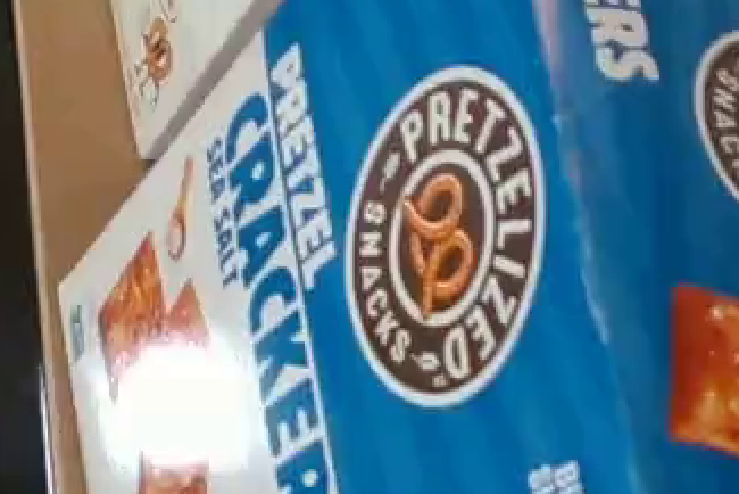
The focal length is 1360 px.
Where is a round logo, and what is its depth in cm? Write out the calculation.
Position in the image: (449, 212)
Opposite edges: (436, 406), (456, 68)
Apparent size = sqrt((456 - 436)**2 + (406 - 68)**2) = 339 px
Physical size ~ 5.7 cm
Distance = focal length * physical size / apparent size = 1360 * 5.7 / 339 = 22.9 cm
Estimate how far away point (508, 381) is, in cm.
21.6
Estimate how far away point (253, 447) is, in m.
0.286
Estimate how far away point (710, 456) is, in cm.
19.2
